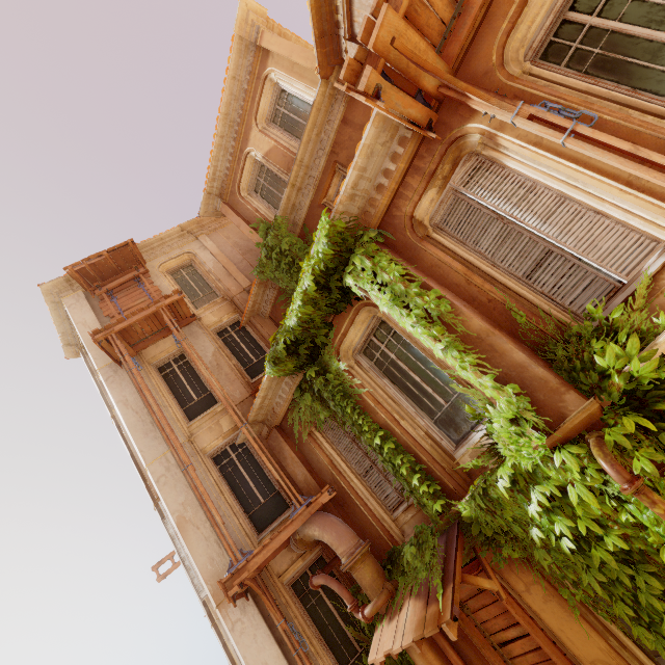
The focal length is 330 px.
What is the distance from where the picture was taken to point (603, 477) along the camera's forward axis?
399 centimetres

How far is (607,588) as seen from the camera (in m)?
4.12

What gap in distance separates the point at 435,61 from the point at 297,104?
708 cm

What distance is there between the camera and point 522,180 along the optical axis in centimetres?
446

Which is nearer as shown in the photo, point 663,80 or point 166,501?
point 663,80

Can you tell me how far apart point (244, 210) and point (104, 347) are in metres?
6.28

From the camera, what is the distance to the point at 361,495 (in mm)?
7281

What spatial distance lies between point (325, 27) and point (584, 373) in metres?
8.43

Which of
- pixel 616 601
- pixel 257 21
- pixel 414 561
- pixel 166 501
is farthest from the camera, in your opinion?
pixel 257 21

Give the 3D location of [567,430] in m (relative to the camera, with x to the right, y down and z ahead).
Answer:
(2.86, 1.20, 4.05)

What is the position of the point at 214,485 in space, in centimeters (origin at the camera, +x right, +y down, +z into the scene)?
(-318, 413, 895)

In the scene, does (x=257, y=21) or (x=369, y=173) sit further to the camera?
(x=257, y=21)

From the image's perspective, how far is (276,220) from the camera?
986cm

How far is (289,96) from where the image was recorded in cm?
1005

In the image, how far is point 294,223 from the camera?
10.1 metres

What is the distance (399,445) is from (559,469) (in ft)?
8.50

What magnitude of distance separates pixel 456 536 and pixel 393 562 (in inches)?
71.6

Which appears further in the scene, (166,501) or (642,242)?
(166,501)

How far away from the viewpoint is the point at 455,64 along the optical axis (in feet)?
14.6

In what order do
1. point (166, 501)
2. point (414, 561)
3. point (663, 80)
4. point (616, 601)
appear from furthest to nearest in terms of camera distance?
point (166, 501) → point (414, 561) → point (616, 601) → point (663, 80)

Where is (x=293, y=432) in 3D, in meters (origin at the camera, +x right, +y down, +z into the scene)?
(-0.98, 2.52, 8.34)

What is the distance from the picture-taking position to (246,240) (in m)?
14.4

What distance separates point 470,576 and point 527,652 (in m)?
2.08
